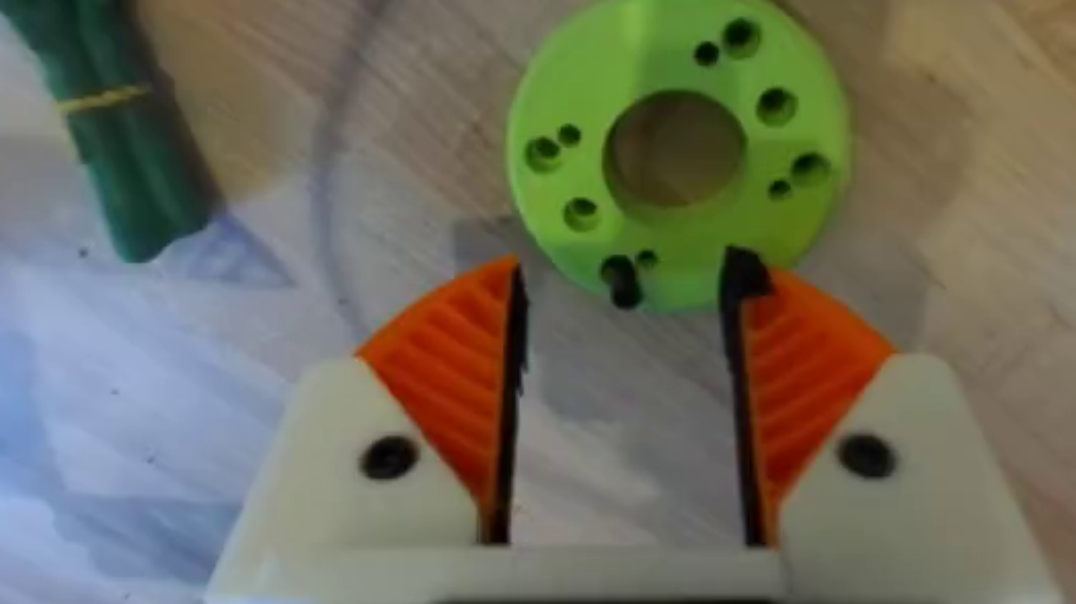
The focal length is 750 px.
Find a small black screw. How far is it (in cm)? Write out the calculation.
Location: (627, 282)
Edge pixels: (612, 258), (633, 307)
Span in the image = √((633 - 612)² + (307 - 258)²) = 53 px
Physical span ≈ 1.5 cm
Distance from the camera = focal length · physical span / span in the image = 750 · 1.5 / 53 = 21.2 cm
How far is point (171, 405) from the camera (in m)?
0.264
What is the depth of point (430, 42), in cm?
21.0
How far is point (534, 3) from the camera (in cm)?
20.4
